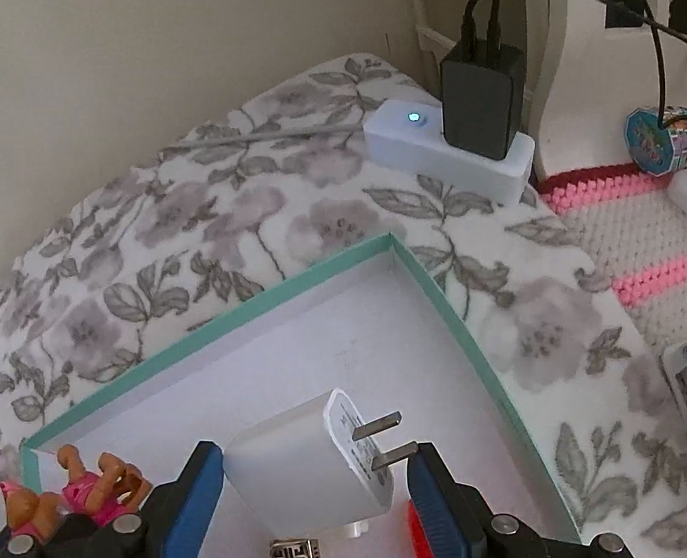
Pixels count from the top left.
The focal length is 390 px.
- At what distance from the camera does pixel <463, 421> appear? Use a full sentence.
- In this image, the depth of pixel <463, 421> is roughly 6.7 in.
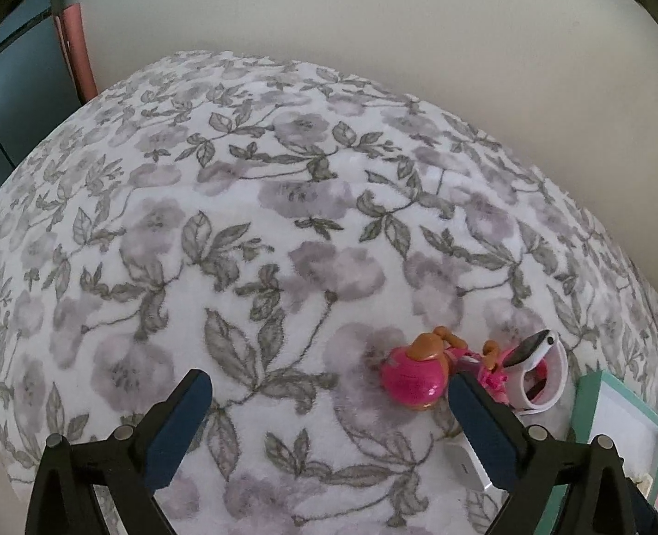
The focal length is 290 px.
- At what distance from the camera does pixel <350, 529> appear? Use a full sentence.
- In this image, the depth of pixel <350, 529> is roughly 4.5 in.
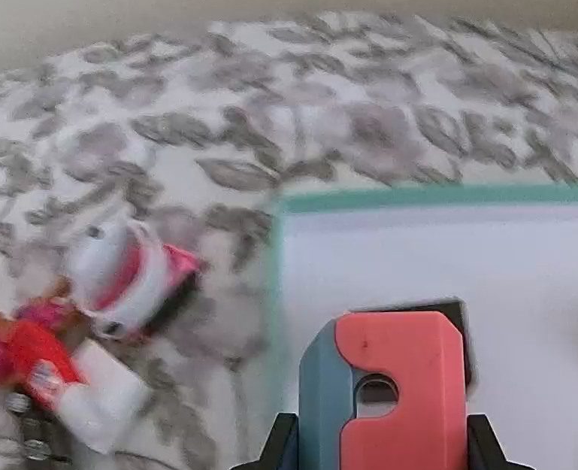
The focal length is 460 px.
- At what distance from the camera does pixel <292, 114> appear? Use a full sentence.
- In this image, the depth of pixel <292, 114> is roughly 12.6 in.
